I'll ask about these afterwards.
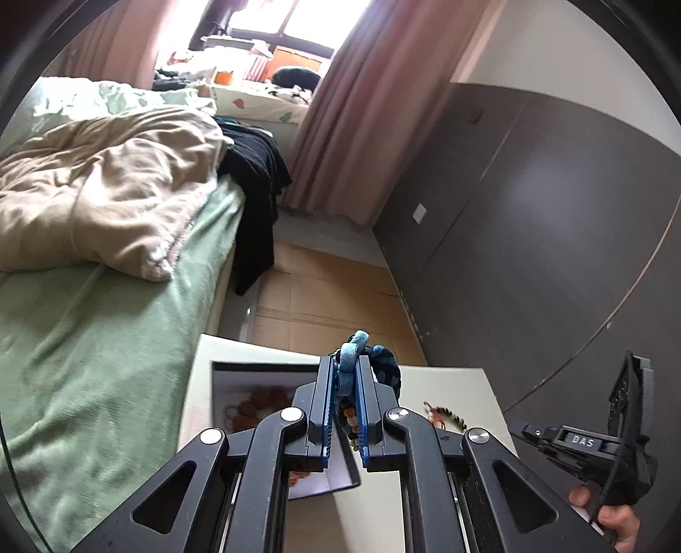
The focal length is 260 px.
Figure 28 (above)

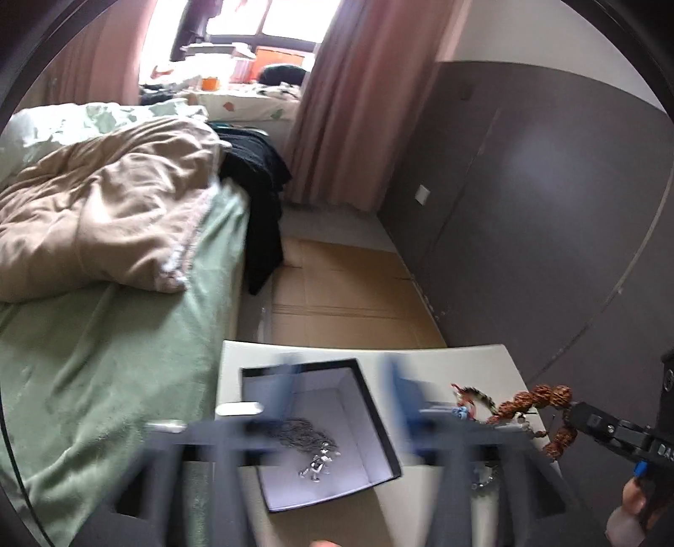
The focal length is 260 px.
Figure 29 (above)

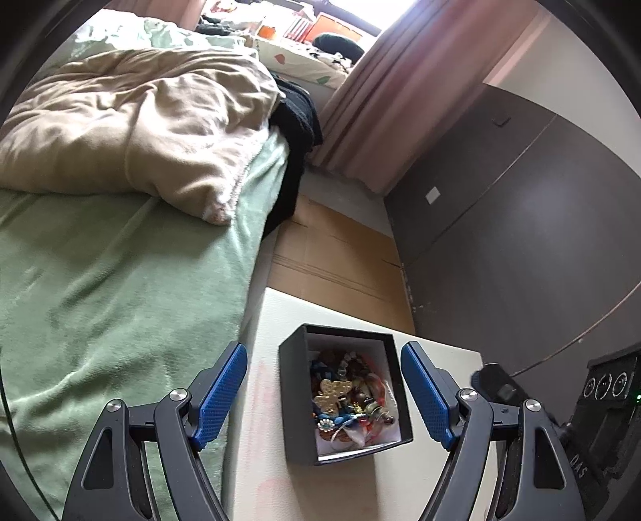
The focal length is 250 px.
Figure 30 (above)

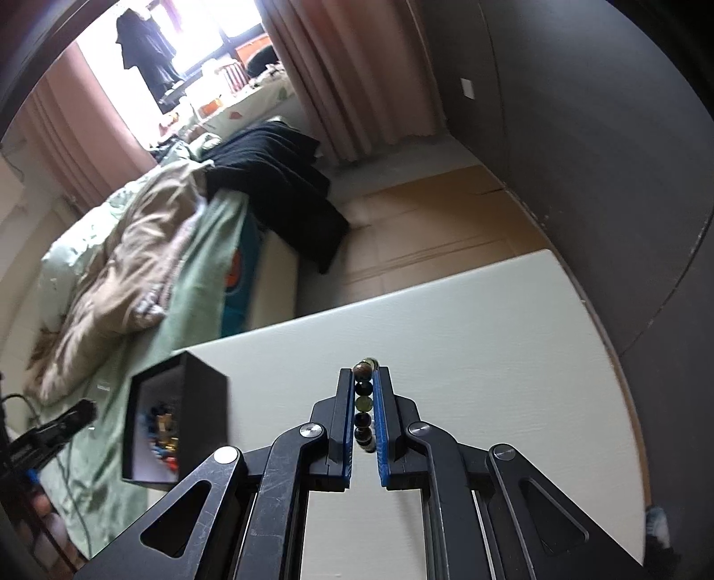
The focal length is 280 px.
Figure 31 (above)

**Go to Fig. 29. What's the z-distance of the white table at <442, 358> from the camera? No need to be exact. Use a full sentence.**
The image puts the white table at <442, 358> at a depth of 34cm.

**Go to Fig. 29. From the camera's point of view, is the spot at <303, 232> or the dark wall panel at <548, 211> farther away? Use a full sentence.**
Comparing how far the dark wall panel at <548, 211> and the spot at <303, 232> are from the camera, the farther is the spot at <303, 232>.

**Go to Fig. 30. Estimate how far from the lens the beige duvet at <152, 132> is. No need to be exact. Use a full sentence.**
The camera is separated from the beige duvet at <152, 132> by 20cm.

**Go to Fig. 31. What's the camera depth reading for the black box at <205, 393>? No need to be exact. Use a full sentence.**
The black box at <205, 393> appears at a camera distance of 20cm.

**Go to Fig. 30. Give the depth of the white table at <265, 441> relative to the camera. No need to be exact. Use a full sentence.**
Seen from the camera, the white table at <265, 441> lies at a depth of 18cm.

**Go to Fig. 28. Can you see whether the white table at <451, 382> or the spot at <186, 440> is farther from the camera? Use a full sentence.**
Depth comparison of the white table at <451, 382> and the spot at <186, 440>: the farther is the white table at <451, 382>.

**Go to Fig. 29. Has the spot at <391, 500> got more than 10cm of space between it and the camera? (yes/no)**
yes

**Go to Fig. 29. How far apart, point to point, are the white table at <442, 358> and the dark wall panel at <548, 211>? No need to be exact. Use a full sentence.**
The direct distance between the white table at <442, 358> and the dark wall panel at <548, 211> works out to 65cm.

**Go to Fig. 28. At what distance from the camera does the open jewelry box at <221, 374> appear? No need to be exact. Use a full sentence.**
The camera is separated from the open jewelry box at <221, 374> by 19cm.

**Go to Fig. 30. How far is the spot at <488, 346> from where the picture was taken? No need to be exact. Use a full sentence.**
The range from the camera to the spot at <488, 346> is 70cm.

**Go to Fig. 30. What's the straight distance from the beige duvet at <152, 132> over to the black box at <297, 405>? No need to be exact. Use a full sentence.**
The estimated distance from the black box at <297, 405> to the beige duvet at <152, 132> is 33cm.

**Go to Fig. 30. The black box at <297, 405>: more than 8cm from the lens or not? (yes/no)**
yes

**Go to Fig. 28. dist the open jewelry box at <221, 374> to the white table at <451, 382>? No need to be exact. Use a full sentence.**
A straight line from the open jewelry box at <221, 374> to the white table at <451, 382> would be 32cm long.

